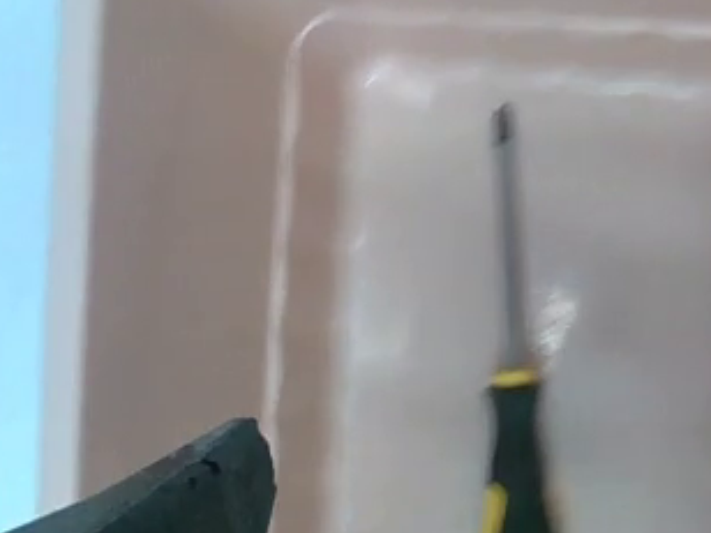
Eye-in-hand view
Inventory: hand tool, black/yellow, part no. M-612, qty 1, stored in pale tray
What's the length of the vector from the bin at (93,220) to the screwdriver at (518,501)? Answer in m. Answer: I'd say 0.191 m.
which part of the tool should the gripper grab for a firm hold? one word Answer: Handle
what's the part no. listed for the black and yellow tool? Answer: M-612
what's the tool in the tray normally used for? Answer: Turning screws
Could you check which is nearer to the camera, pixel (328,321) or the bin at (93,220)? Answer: That's the bin at (93,220).
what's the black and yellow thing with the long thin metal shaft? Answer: A screwdriver
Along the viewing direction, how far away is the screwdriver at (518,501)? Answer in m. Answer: The camera is 0.376 m from the screwdriver at (518,501).
